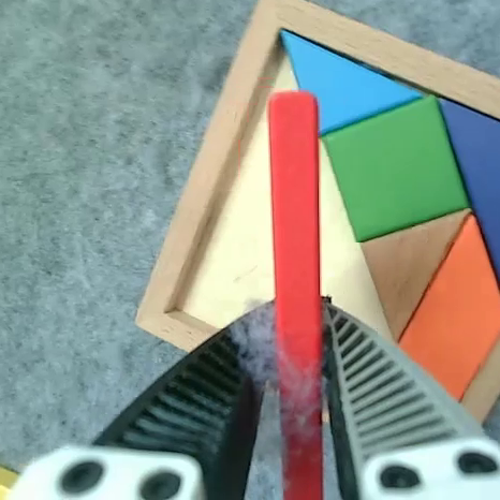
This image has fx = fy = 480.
Input: Do you know how wide the green square is, in centimeters? Tell me briefly.
Output: I'd estimate 3.3 centimeters.
Input: Depth reading at the tan triangle located at (410, 268), in centimeters? Tell me briefly.
Output: It's 14.3 centimeters away.
